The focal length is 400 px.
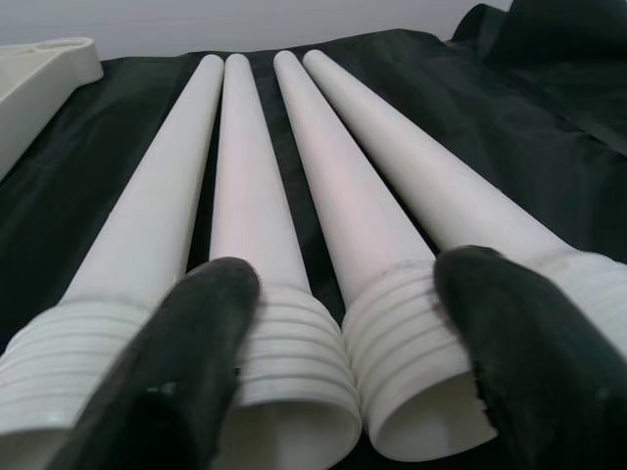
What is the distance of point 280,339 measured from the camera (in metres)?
0.084

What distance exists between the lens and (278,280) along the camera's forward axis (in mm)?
106

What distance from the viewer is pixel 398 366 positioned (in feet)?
0.272

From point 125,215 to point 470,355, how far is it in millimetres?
117

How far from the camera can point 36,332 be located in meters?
0.089

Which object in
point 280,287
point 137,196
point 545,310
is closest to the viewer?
point 545,310

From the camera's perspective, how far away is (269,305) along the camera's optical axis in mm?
93

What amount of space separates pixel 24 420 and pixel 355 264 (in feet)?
0.280

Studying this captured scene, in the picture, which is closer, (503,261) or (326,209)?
(503,261)

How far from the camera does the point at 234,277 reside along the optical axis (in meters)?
0.085

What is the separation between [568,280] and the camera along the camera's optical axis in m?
0.091

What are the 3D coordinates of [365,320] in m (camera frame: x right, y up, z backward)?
(0.012, -0.022, -0.096)

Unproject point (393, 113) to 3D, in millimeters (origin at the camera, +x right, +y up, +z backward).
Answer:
(44, 65, -221)

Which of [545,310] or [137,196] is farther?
[137,196]

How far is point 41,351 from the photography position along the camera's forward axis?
83 mm

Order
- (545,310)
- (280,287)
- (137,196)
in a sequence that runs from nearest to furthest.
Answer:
(545,310) → (280,287) → (137,196)

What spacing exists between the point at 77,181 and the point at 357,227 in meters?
0.177

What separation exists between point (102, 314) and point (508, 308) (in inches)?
3.38

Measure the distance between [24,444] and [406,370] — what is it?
0.239 feet

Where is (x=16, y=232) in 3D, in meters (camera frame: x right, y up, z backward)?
(-0.139, -0.001, -0.185)

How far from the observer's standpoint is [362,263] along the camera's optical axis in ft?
0.388
